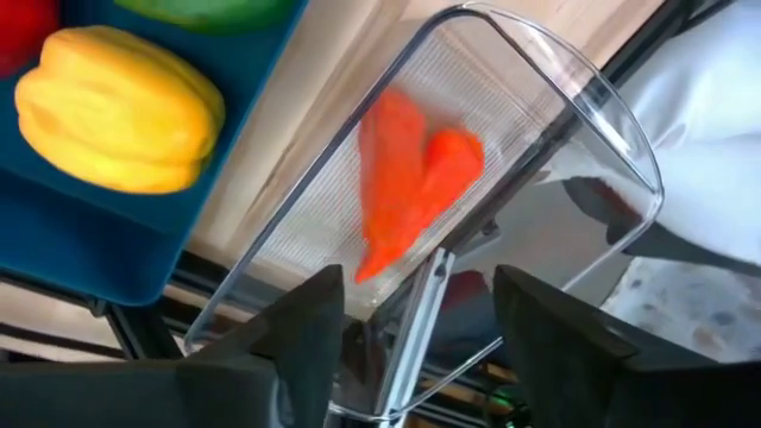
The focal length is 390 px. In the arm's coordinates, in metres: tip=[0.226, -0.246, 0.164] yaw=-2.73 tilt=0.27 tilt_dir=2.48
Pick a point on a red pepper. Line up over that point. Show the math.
Red pepper: at (25, 19)
Where the gripper would land: (364, 101)
Offset right in the picture ≈ -0.154 m
Offset up in the picture ≈ 0.057 m
Picture right, in the arm's axes = (cos(yaw), sin(yaw)) = (cos(-2.73), sin(-2.73)) = (-0.916, -0.400)
Picture up, in the arm's axes = (-sin(yaw), cos(yaw)) = (0.400, -0.916)
Move = offset right * picture right + offset up * picture up = -0.154 * (-0.916, -0.400) + 0.057 * (0.400, -0.916) = (0.164, 0.009) m
New position = tip + move = (0.226, -0.246) + (0.164, 0.009) = (0.390, -0.237) m
Distance to move = sqrt(0.164^2 + 0.009^2) = 0.164 m
Lined up before the move (within 0.02 m)? 0.164 >= 0.02, so no
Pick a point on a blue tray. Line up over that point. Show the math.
Blue tray: at (93, 239)
Where the gripper would land: (364, 101)
Offset right in the picture ≈ -0.187 m
Offset up in the picture ≈ -0.074 m
Picture right, in the arm's axes = (cos(yaw), sin(yaw)) = (cos(-2.73), sin(-2.73)) = (-0.916, -0.400)
Picture up, in the arm's axes = (-sin(yaw), cos(yaw)) = (0.400, -0.916)
Move = offset right * picture right + offset up * picture up = -0.187 * (-0.916, -0.400) + (-0.074) * (0.400, -0.916) = (0.142, 0.143) m
New position = tip + move = (0.226, -0.246) + (0.142, 0.143) = (0.368, -0.103) m
Distance to move = sqrt(0.142^2 + 0.143^2) = 0.202 m
Lined up before the move (within 0.02 m)? 0.202 >= 0.02, so no
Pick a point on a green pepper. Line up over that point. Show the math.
Green pepper: at (212, 17)
Where the gripper would land: (364, 101)
Offset right in the picture ≈ -0.067 m
Offset up in the picture ≈ 0.059 m
Picture right, in the arm's axes = (cos(yaw), sin(yaw)) = (cos(-2.73), sin(-2.73)) = (-0.916, -0.400)
Picture up, in the arm's axes = (-sin(yaw), cos(yaw)) = (0.400, -0.916)
Move = offset right * picture right + offset up * picture up = -0.067 * (-0.916, -0.400) + 0.059 * (0.400, -0.916) = (0.085, -0.027) m
New position = tip + move = (0.226, -0.246) + (0.085, -0.027) = (0.311, -0.273) m
Distance to move = sqrt(0.085^2 + (-0.027)^2) = 0.089 m
Lined up before the move (within 0.02 m)? 0.089 >= 0.02, so no
